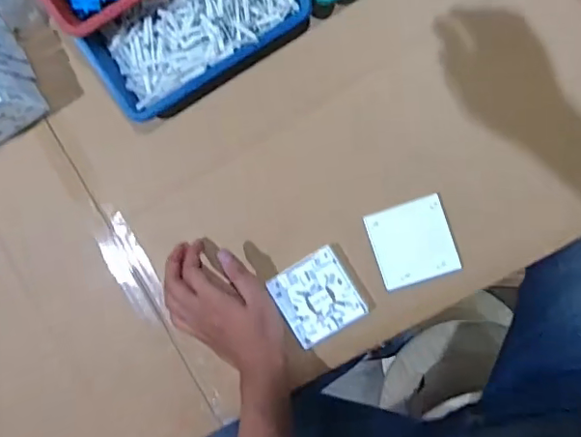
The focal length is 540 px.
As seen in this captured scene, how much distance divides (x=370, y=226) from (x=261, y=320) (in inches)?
6.16

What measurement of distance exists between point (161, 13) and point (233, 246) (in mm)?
270

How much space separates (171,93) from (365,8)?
0.23 meters

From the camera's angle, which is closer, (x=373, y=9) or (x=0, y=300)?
(x=373, y=9)

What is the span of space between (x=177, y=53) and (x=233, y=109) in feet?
0.28

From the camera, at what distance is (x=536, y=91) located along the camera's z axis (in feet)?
1.83

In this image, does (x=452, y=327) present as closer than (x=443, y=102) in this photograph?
No

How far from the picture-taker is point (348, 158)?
2.023 feet

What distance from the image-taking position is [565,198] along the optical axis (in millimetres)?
551

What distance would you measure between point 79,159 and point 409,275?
40.9cm

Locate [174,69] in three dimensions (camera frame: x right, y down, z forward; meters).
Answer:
(-0.129, -0.166, 0.609)

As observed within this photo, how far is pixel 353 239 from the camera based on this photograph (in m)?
0.61

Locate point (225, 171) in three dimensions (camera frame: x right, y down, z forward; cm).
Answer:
(-7.6, -5.6, 64.5)

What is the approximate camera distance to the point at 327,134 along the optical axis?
2.029 ft

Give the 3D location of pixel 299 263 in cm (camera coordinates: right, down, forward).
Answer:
(1.1, 5.1, 61.5)

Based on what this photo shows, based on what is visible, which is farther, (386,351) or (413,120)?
(386,351)

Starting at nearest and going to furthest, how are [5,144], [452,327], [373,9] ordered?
[373,9]
[5,144]
[452,327]

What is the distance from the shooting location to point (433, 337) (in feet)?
3.32

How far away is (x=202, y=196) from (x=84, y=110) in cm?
17.1

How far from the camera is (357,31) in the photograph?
1.943ft

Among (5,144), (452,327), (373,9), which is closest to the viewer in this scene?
(373,9)

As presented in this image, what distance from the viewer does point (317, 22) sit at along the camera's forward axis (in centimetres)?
59.7

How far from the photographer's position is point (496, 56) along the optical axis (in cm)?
55.8
